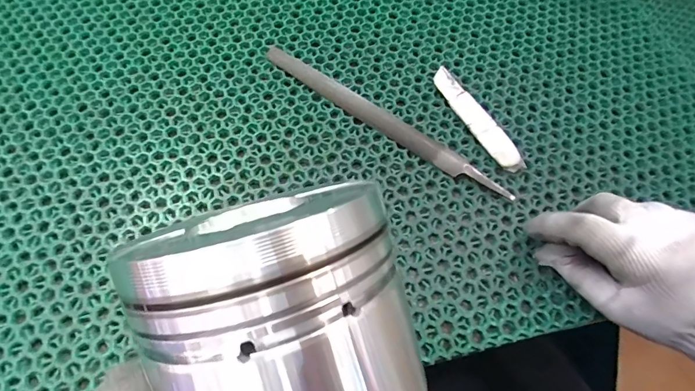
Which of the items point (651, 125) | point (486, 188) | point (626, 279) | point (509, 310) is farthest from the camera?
point (651, 125)

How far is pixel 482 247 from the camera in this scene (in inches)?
11.85

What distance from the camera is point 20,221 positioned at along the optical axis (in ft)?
0.962

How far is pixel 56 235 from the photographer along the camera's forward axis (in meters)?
0.289

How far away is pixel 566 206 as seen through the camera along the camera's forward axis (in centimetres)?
31.5

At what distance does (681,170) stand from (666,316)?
0.158 meters

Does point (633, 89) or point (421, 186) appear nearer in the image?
point (421, 186)

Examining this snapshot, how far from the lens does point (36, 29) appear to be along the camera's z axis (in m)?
0.370

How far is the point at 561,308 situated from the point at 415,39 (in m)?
0.264

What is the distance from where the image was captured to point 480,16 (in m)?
0.397

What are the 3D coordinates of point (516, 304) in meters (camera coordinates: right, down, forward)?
(0.121, 0.077, 0.284)

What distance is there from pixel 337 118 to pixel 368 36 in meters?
0.098

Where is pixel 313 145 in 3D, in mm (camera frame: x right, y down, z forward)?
(-28, -42, 330)

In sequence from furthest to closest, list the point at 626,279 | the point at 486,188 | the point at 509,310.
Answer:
the point at 486,188 → the point at 509,310 → the point at 626,279

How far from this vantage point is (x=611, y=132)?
0.344 metres

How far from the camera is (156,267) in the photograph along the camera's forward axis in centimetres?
11.0

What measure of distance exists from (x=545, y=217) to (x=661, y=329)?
92mm

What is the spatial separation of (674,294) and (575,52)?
9.60 inches

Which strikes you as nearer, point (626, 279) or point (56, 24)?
point (626, 279)

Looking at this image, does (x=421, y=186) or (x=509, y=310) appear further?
(x=421, y=186)

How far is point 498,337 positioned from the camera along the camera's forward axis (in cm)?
27.4

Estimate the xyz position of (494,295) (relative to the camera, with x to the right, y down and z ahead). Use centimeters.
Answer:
(10.6, 7.2, 28.7)

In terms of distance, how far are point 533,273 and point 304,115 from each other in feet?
0.721
